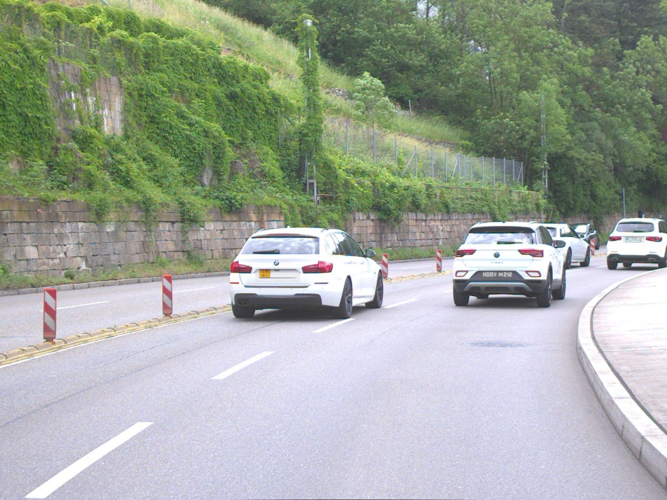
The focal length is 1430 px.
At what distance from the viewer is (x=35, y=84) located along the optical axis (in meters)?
36.2

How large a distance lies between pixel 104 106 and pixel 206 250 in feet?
16.8

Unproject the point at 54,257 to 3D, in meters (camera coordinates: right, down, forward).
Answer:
(-6.58, 0.18, 33.79)

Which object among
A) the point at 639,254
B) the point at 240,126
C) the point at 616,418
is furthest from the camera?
the point at 240,126

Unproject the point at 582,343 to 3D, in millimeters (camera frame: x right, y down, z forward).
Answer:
(3202, 1191, 18341)

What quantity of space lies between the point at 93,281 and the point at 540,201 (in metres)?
47.4

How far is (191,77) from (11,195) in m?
14.8

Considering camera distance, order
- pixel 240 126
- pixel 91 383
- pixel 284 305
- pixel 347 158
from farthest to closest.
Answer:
pixel 347 158 > pixel 240 126 > pixel 284 305 > pixel 91 383

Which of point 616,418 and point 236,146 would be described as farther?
point 236,146

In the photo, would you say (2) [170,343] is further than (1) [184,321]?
No

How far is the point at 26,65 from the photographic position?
3609cm

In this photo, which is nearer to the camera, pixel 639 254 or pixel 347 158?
pixel 639 254

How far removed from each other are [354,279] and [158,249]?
58.1 feet

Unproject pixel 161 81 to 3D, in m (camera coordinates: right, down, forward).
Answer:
(-5.27, -5.14, 43.73)

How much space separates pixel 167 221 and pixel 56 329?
19.6 m

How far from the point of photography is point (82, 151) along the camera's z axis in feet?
124

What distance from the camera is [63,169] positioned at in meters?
37.6

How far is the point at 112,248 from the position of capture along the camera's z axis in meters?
36.8

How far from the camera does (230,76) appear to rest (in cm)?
4895

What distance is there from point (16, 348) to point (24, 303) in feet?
31.1

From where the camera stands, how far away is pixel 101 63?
133 ft

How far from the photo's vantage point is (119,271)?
36413mm

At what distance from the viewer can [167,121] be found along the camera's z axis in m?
44.0
